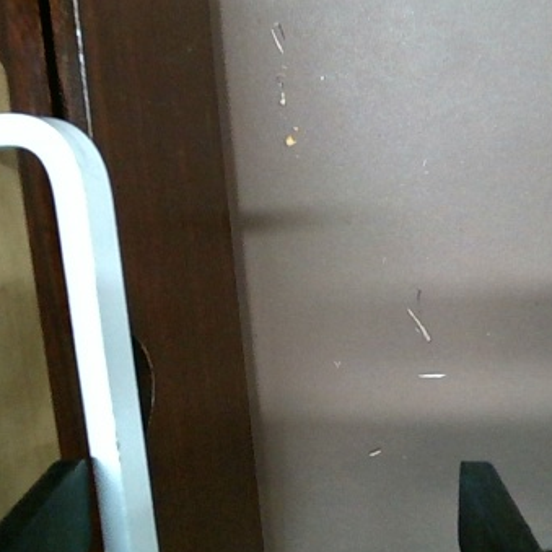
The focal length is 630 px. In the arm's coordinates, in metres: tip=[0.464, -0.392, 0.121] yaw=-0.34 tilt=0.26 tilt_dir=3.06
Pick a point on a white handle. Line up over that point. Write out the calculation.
White handle: at (100, 347)
Going straight down, the gripper lands at: (362, 331)
Offset right in the image ≈ -0.030 m
Offset up in the image ≈ 0.042 m (measured in the arm's xy plane; from this camera angle, the point appears below the landing spot)
Image right, in the arm's axes = (cos(yaw), sin(yaw)) = (cos(-0.34), sin(-0.34)) = (0.943, -0.333)
Image up, in the arm's axes = (-sin(yaw), cos(yaw)) = (0.333, 0.943)
Move = offset right × image right + offset up × image up = -0.030 × (0.943, -0.333) + 0.042 × (0.333, 0.943) = (-0.014, 0.050) m
New position = tip + move = (0.464, -0.392) + (-0.014, 0.050) = (0.450, -0.342) m
Distance to move = √((-0.014)² + 0.050²) = 0.052 m
Lined up to begin with (within 0.02 m)? 0.052 ≥ 0.02, so no
